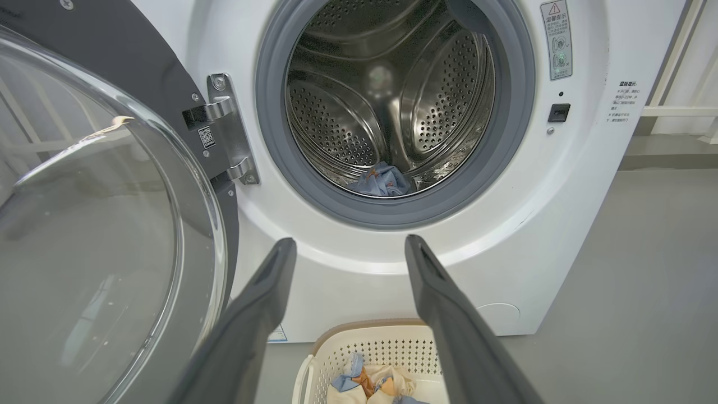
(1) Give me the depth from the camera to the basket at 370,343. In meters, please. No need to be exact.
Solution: 0.46 meters.
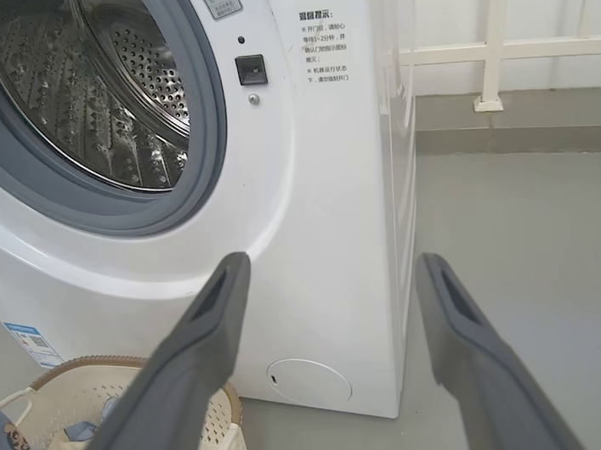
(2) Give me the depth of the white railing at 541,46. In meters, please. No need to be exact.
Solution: 0.88 meters.
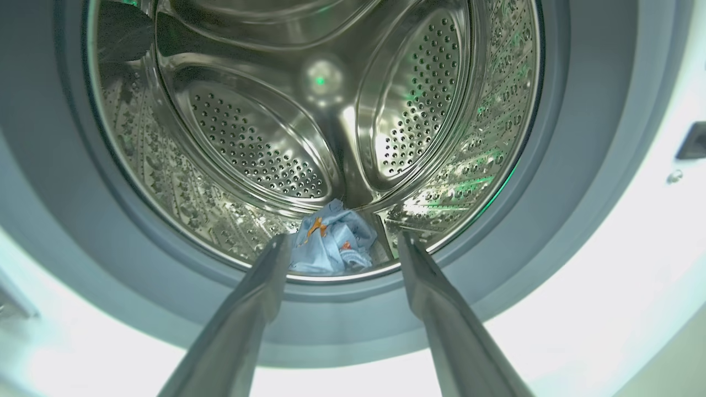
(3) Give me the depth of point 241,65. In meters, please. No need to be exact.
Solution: 0.39 meters.
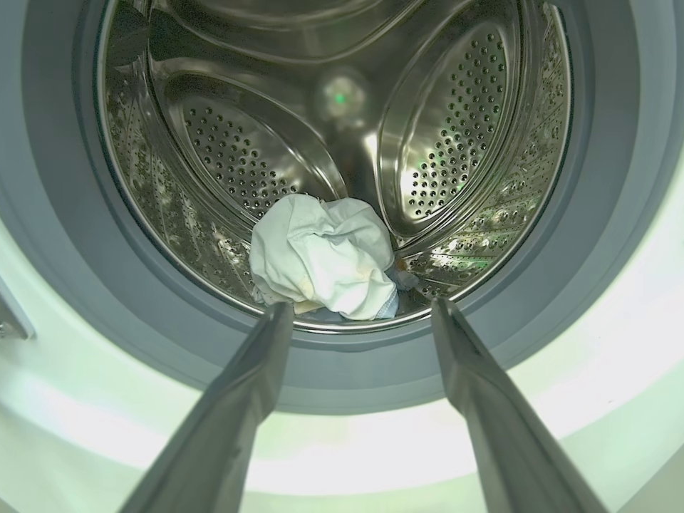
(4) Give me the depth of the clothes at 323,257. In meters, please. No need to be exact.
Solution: 0.30 meters.
